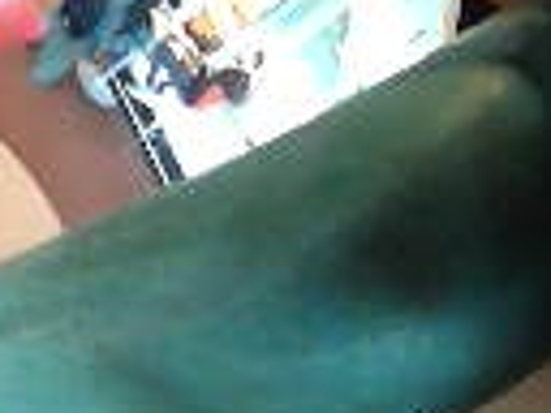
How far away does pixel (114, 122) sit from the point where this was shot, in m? Close to 2.865 metres.
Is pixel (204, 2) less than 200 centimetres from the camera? no
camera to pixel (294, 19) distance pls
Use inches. Approximately 141.5 inches.
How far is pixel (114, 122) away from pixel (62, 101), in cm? Close to 77.4 centimetres.
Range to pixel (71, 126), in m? I'd estimate 2.068 metres.
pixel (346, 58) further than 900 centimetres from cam no
